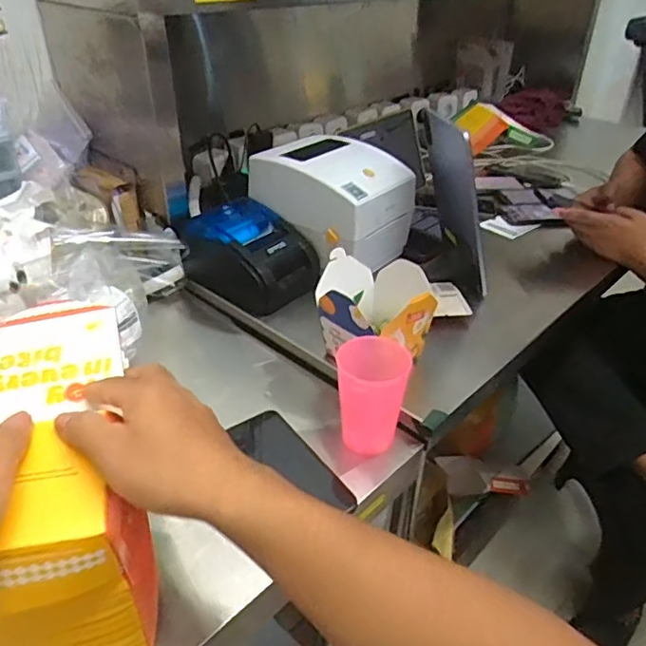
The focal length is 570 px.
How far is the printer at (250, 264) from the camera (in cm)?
84.8
